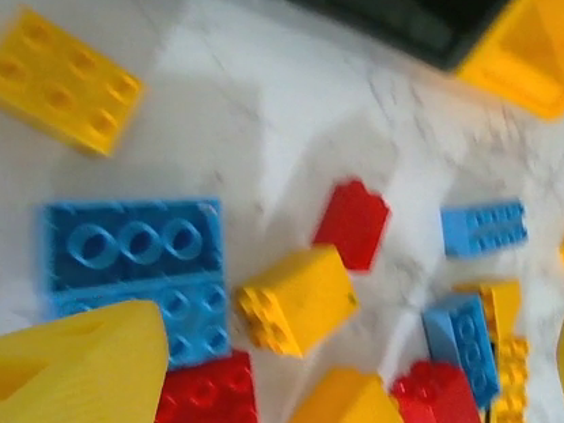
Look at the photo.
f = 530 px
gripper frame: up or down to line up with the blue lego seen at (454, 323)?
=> It's down.
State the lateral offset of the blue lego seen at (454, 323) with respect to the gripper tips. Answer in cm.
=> Looks like 5.3 cm to the right.
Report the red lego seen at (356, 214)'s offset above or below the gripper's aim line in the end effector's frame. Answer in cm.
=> The gripper should go 8.3 cm down.
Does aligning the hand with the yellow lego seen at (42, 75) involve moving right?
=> Nope
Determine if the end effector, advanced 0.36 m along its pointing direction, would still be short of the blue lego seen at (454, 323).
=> Nope
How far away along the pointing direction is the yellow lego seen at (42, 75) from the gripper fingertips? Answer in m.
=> Estimated 0.101 m.
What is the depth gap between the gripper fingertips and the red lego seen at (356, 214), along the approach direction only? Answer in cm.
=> Close to 15.6 cm.
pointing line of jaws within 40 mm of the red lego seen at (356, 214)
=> Nope
